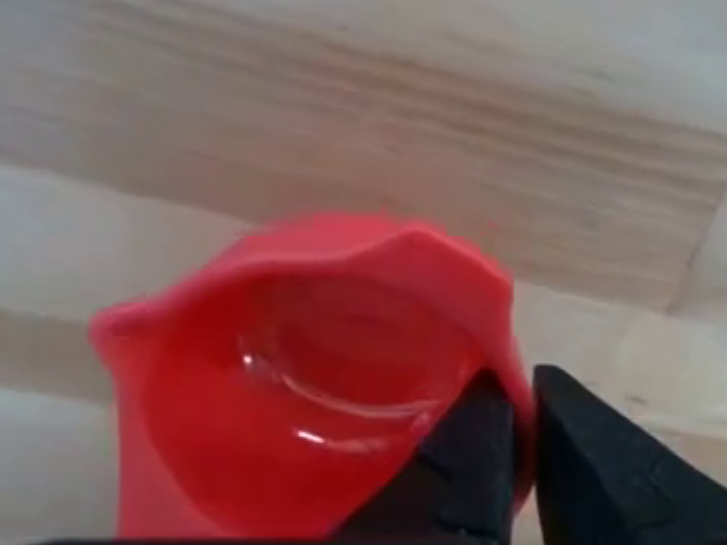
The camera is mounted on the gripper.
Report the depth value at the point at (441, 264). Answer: About 10.6 cm
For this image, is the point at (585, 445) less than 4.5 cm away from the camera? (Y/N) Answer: N
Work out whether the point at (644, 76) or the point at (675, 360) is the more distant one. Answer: The point at (675, 360)
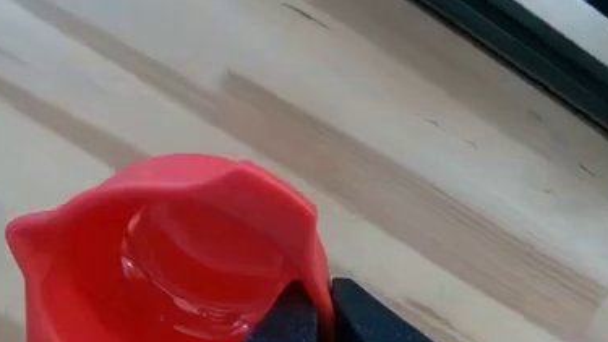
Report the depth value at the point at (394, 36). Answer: About 25.4 cm
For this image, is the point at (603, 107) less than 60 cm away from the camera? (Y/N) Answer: Y
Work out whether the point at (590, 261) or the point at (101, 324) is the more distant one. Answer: The point at (590, 261)
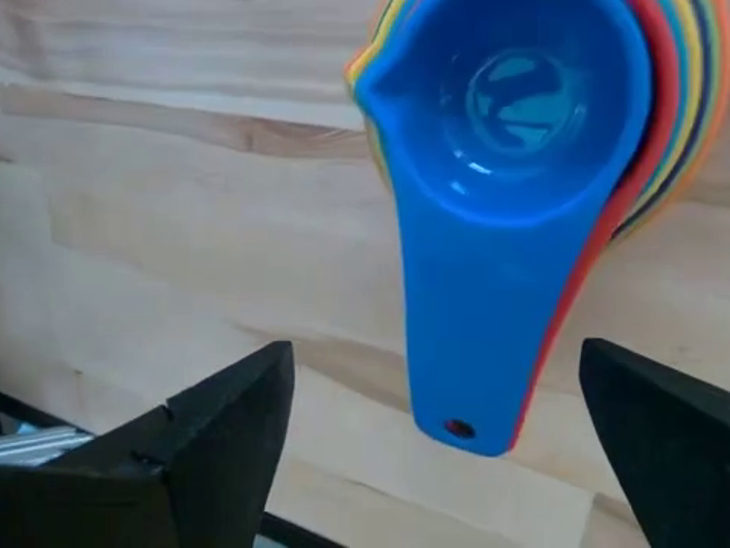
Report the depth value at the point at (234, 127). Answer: About 22.2 cm
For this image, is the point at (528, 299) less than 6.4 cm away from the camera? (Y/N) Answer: N
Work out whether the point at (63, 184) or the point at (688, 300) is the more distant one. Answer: The point at (63, 184)
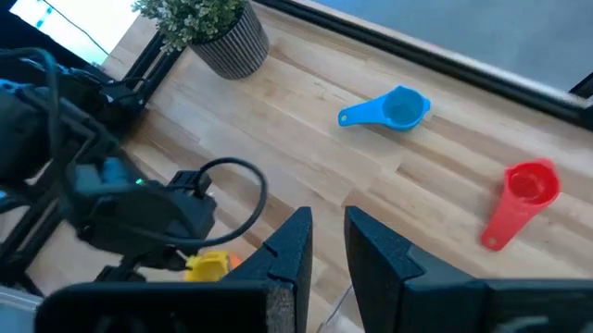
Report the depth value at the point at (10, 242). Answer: About 60.9 cm
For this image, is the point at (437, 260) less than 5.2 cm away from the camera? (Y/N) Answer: N
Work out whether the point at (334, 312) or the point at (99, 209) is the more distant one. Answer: The point at (334, 312)
